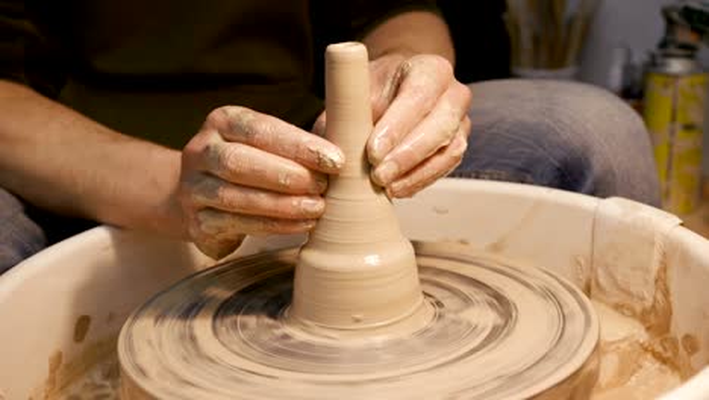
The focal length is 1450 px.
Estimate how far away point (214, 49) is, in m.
1.661
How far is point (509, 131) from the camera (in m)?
1.590
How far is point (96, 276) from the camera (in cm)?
142.8
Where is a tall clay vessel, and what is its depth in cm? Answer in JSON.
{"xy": [353, 221], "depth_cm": 121.6}
